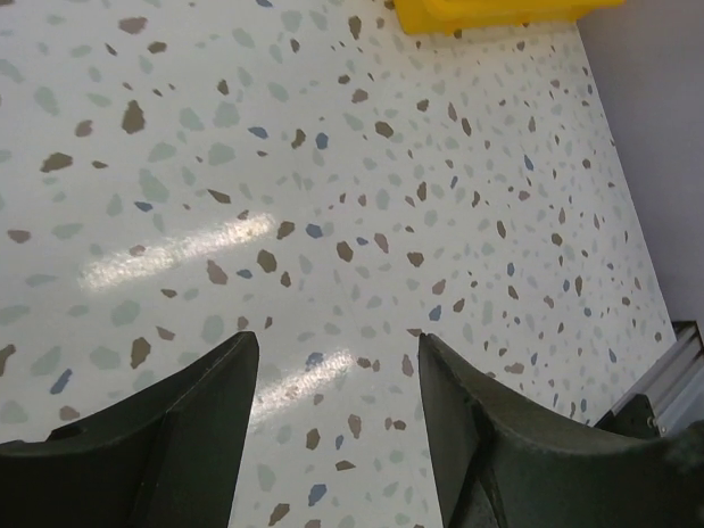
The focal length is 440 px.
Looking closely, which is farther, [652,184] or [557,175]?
[652,184]

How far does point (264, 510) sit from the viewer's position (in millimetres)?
324

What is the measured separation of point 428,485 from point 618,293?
0.387 m

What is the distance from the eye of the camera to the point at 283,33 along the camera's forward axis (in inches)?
15.13

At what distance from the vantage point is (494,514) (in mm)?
69

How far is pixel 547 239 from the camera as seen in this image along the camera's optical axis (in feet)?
1.739

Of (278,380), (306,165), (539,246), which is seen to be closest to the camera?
(278,380)

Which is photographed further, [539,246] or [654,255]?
[654,255]

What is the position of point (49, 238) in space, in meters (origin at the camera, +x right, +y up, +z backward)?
(-0.191, 0.016, -0.281)

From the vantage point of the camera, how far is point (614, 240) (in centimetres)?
60.4

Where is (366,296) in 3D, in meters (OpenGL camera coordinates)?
(0.013, -0.029, -0.392)

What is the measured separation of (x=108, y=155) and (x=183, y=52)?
0.101 m

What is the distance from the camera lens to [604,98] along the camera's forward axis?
2.173 feet

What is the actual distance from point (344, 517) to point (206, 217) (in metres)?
0.260

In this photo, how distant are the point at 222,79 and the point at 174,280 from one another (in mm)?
163

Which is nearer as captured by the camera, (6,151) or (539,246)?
(6,151)

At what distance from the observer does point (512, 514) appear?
63 millimetres

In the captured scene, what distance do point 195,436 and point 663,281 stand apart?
79.5 centimetres

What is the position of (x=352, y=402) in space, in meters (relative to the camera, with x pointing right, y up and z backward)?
(0.000, -0.116, -0.371)

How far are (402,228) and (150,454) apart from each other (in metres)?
0.365

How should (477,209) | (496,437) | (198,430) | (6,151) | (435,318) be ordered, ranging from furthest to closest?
(477,209) > (435,318) > (6,151) > (198,430) > (496,437)

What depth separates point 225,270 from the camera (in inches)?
13.12

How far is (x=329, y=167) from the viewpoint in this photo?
39.0cm
